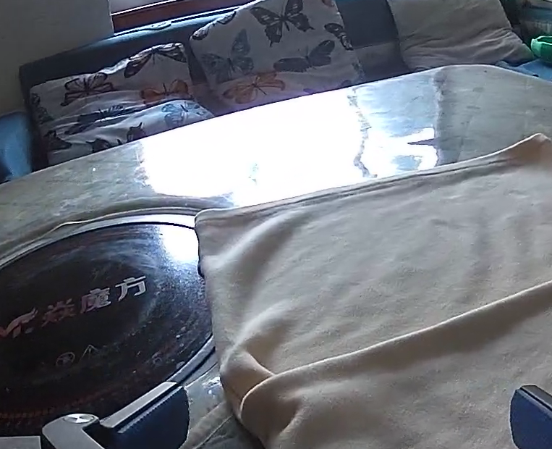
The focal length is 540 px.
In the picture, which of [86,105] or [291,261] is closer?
[291,261]

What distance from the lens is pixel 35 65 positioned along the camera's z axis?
186.4cm

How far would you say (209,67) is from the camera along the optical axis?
197.7 centimetres

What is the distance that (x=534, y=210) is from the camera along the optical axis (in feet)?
1.044

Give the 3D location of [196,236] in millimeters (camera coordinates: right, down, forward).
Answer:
(-53, 8, 358)

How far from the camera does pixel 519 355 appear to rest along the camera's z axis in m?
0.205

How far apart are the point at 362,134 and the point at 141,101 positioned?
149.9cm

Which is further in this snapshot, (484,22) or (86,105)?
(484,22)

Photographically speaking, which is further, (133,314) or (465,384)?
(133,314)

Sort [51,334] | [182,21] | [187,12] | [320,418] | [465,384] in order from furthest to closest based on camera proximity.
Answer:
1. [187,12]
2. [182,21]
3. [51,334]
4. [465,384]
5. [320,418]

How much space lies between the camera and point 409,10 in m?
2.172

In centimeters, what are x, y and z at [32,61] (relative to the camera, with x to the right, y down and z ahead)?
(-98.4, -65.4, 193.3)

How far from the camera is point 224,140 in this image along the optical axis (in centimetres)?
56.7

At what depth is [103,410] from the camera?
0.779ft

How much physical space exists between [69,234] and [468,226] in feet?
1.016

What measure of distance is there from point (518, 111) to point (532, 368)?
1.315 ft

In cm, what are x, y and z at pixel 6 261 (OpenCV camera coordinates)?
(-22.2, 2.6, 40.3)

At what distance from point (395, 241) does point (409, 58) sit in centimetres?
206.7

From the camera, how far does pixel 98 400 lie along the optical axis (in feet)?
0.804

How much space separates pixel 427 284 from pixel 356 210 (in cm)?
10.0

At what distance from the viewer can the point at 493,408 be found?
183 mm

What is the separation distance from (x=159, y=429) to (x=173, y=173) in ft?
1.284

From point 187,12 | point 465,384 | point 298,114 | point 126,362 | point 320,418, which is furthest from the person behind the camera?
point 187,12
